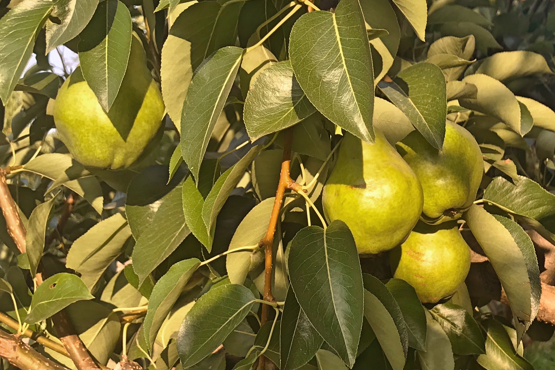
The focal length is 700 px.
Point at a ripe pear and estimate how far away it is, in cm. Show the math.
Position in the image: (114, 124)
Edge pixels: (67, 148), (156, 82)
Size in the image = √((156 − 67)² + (148 − 82)²) = 111 px
Physical size ≈ 8.1 cm
Depth = focal length × physical size ÷ size in the image = 700 × 8.1 ÷ 111 = 51.1 cm
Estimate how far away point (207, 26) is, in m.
0.435
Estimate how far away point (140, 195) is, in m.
0.522
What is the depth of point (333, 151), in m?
0.426
